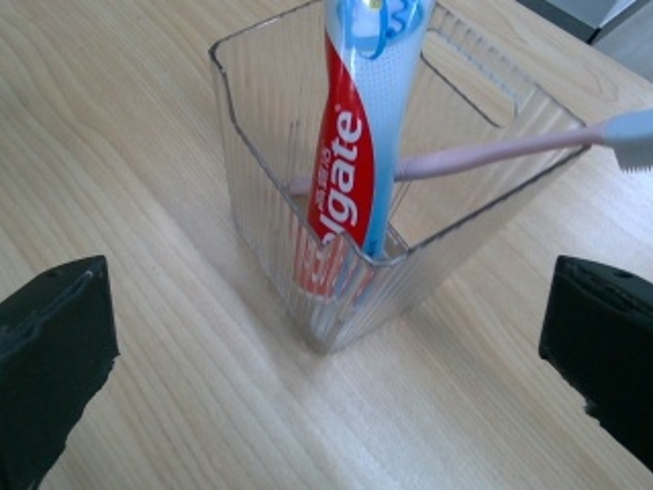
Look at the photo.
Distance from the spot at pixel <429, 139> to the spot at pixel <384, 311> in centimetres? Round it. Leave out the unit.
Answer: 8
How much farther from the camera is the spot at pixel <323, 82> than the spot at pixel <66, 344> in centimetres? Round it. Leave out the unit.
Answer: 15
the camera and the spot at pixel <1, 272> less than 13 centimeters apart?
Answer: no
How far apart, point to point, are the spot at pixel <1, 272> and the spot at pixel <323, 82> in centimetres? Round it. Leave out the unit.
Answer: 19
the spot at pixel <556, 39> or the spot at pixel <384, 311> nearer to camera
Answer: spot at pixel <384, 311>
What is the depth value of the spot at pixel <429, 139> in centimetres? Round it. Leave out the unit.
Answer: 21
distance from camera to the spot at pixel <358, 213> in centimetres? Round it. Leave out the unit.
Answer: 18
